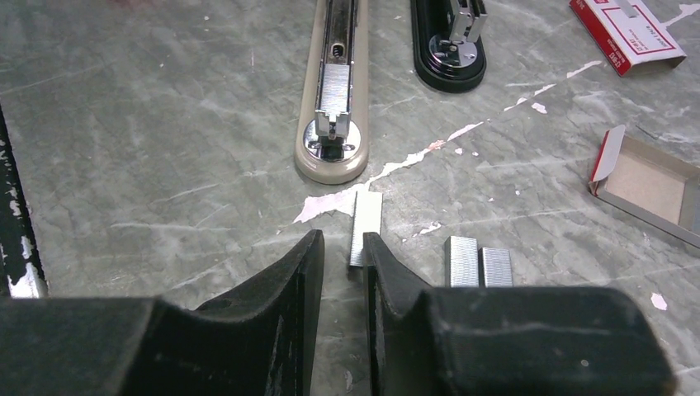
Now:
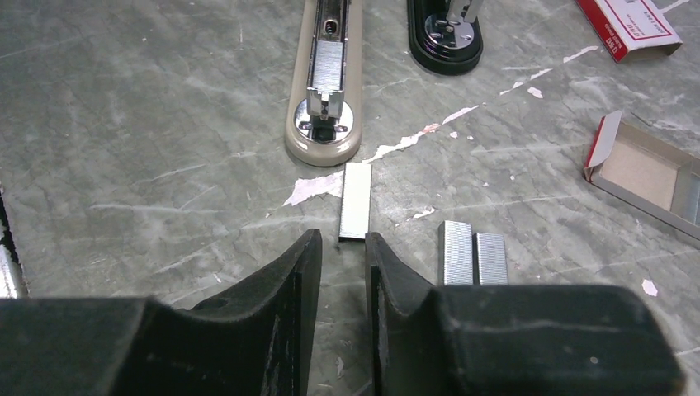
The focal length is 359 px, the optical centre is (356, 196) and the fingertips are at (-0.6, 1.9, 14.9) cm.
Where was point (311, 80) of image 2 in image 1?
[319, 102]
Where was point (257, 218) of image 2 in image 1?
[269, 235]
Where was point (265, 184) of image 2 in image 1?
[276, 202]
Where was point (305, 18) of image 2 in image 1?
[313, 42]
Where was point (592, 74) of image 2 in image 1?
[596, 89]
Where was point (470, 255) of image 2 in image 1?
[476, 270]
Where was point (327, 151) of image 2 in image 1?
[335, 169]
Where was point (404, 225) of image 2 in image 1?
[410, 241]
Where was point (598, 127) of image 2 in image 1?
[603, 141]
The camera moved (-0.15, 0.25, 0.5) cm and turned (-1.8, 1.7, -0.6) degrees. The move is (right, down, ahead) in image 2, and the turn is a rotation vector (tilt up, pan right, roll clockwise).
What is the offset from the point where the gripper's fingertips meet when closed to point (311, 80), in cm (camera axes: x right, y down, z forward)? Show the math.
Same point in image 1: (319, 102)
Lens distortion: small
Corrected for the turn = (319, 102) rotated by (1.8, -1.7, 0.6) degrees = (309, 89)
Disparity in y = 89 - 80 = 9 px, too small to triangulate
Depth by eye ≈ 15.2 cm
Right of the camera = (x - centre x) · depth / focal length = (311 - 356) · 15.2 / 359 = -1.9 cm
Down from the camera = (y - centre y) · depth / focal length = (80 - 196) · 15.2 / 359 = -4.9 cm
Offset = (right, down, depth) - fingertips = (-1.9, -4.9, 15.2) - (-0.6, 1.9, 14.9) = (-1.3, -6.8, 0.3) cm
Is that point where the fingertips would close? no
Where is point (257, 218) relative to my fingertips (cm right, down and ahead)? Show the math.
Same point in image 1: (269, 235)
Lens distortion: small
Corrected for the turn = (269, 235) rotated by (1.8, -1.7, 0.6) degrees = (258, 223)
Disparity in y = 223 - 218 = 5 px, too small to triangulate
Depth by eye ≈ 15.7 cm
Right of the camera = (x - centre x) · depth / focal length = (257 - 356) · 15.7 / 359 = -4.3 cm
Down from the camera = (y - centre y) · depth / focal length = (218 - 196) · 15.7 / 359 = 1.0 cm
Offset = (right, down, depth) - fingertips = (-4.3, 1.0, 15.7) - (-0.6, 1.9, 14.9) = (-3.7, -0.9, 0.8) cm
Is that point where the fingertips would close? maybe
